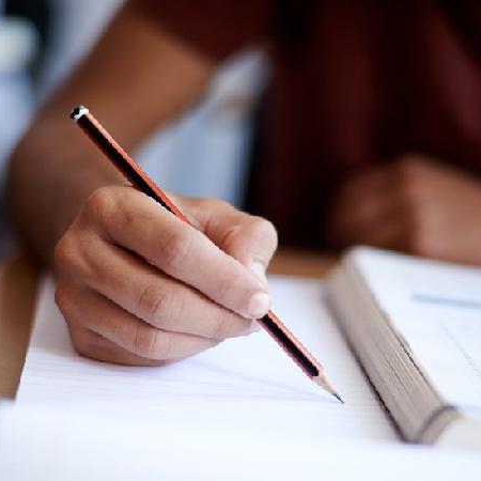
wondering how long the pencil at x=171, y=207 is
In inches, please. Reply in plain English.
It comes to about 6.8 inches.
